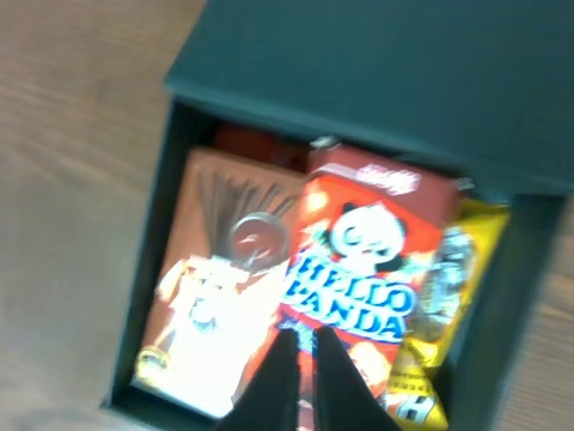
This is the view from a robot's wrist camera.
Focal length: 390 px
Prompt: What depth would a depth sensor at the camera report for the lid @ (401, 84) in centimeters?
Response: 18.4 cm

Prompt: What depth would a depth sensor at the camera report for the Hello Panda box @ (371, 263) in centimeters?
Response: 17.7 cm

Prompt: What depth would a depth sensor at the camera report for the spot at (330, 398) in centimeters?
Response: 6.1 cm

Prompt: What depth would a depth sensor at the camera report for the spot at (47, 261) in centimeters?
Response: 32.0 cm

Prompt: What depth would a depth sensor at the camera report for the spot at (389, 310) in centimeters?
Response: 17.6 cm

